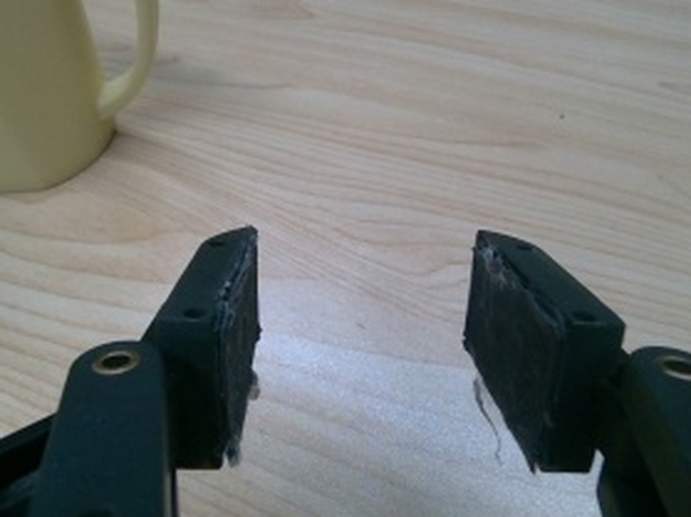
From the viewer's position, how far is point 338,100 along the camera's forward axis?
0.241 meters

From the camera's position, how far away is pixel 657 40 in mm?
265

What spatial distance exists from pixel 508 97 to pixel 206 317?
20.5cm

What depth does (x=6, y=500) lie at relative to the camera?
6.0cm

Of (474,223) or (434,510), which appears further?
(474,223)

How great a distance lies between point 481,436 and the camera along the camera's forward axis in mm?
148

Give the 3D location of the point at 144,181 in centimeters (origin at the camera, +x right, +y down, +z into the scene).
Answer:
(-8.1, -3.1, 21.2)

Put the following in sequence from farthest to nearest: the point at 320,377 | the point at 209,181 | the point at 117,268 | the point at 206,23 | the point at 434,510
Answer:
1. the point at 206,23
2. the point at 209,181
3. the point at 117,268
4. the point at 320,377
5. the point at 434,510

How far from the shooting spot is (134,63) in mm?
200

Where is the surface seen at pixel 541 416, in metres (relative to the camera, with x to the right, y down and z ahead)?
(0.029, 0.023, 0.080)

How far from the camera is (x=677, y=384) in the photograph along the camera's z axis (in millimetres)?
67

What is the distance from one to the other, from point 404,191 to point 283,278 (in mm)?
59

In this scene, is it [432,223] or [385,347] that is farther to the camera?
[432,223]

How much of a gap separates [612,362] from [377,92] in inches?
7.56

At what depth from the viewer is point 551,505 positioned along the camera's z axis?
13.7 centimetres

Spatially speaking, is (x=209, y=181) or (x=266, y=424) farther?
(x=209, y=181)

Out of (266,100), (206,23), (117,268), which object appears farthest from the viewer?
(206,23)

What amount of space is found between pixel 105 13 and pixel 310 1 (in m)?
0.119

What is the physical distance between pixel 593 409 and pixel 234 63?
23.8cm

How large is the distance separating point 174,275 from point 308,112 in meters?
0.099

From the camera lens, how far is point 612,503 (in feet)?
0.236

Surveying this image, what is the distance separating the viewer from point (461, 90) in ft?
0.800

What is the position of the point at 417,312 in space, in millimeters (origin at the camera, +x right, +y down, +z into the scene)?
(22, 17, 172)
